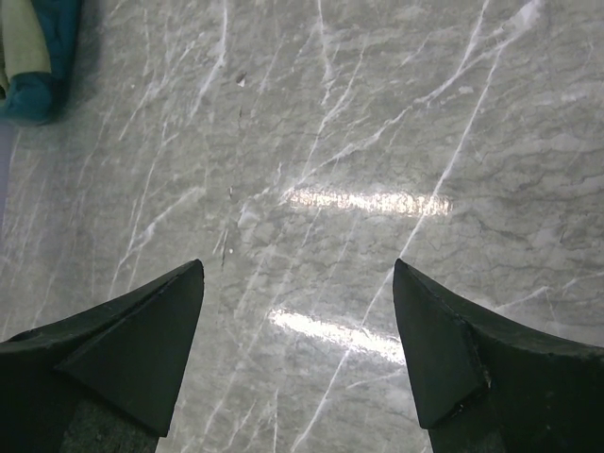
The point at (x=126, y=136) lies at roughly 0.440 m from the camera.
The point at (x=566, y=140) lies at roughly 0.214 m from the camera.
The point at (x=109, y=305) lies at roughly 0.098 m from the camera.
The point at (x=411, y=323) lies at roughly 0.120 m from the camera.
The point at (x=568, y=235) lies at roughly 0.210 m from the camera.
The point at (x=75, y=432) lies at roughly 0.072 m from the camera.
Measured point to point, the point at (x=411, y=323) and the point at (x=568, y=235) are 0.148 m apart.
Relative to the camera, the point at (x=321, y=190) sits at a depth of 0.297 m.
